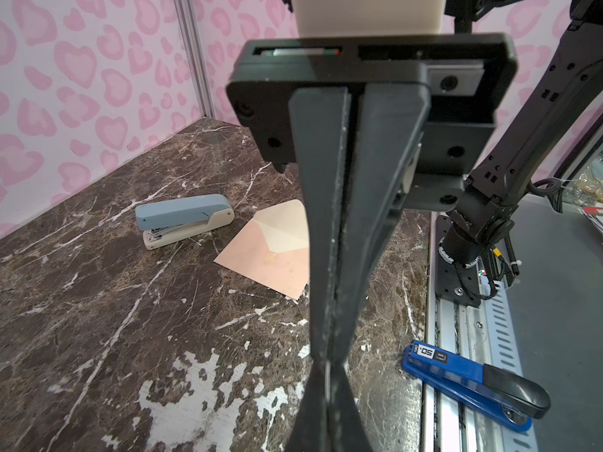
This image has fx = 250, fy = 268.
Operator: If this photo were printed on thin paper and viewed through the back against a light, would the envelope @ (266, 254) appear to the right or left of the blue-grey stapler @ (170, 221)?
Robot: left
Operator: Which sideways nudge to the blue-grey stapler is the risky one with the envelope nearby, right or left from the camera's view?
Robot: right
